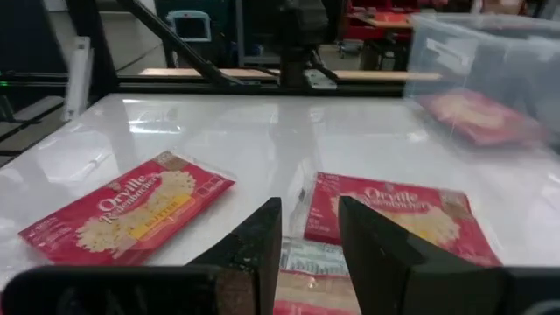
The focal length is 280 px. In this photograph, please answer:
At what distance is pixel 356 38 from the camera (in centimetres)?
323.8

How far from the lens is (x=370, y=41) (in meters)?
2.92

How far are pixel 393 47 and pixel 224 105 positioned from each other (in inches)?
105.53

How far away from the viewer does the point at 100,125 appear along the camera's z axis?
42.0 centimetres

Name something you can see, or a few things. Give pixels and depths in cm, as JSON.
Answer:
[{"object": "print-side bag", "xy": [306, 257], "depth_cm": 22.4}]

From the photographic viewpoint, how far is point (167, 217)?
252 mm

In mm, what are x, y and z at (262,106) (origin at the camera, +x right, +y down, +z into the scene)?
(-34, -92, 501)

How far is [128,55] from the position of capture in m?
3.46

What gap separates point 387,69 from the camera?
266.2 cm

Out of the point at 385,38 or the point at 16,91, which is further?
the point at 385,38

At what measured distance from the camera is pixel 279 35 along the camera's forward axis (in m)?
0.50

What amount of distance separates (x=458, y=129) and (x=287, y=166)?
9.54 inches

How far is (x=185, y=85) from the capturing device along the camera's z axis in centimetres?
53.8

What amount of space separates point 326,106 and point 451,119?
19.8cm

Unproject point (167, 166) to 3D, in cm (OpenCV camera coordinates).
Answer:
(-12.5, 0.9, 31.0)

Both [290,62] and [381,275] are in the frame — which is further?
[290,62]

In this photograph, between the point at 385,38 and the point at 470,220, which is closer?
the point at 470,220

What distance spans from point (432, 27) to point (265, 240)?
45.2 cm
